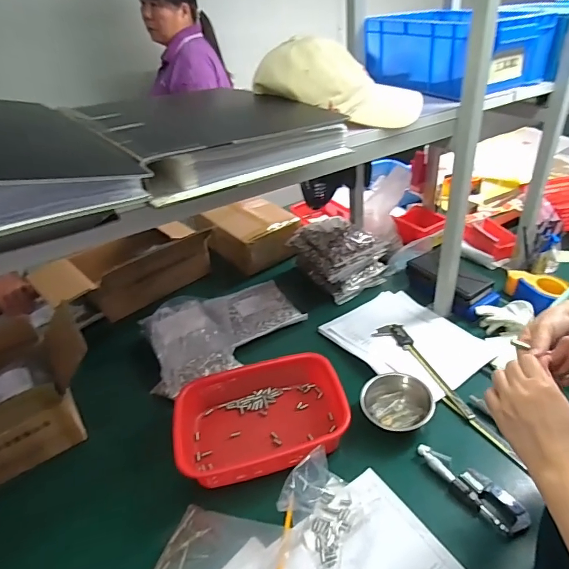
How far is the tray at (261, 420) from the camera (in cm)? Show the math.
Opposite edges: (173, 450), (348, 400)
Actual size: about 33.6 cm
Size in pixels = sqrt((348 - 173)^2 + (450 - 400)^2) = 182 px
Focal length: about 430 px
Distance from the camera = focal length * actual size / size in pixels = 430 * 33.6 / 182 = 79.4 cm
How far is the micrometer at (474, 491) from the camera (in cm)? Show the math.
Opposite edges: (419, 444), (526, 531)
Actual size: about 22.4 cm
Size in pixels = sqrt((526 - 419)^2 + (531 - 444)^2) = 138 px
Distance from the camera = focal length * actual size / size in pixels = 430 * 22.4 / 138 = 69.8 cm
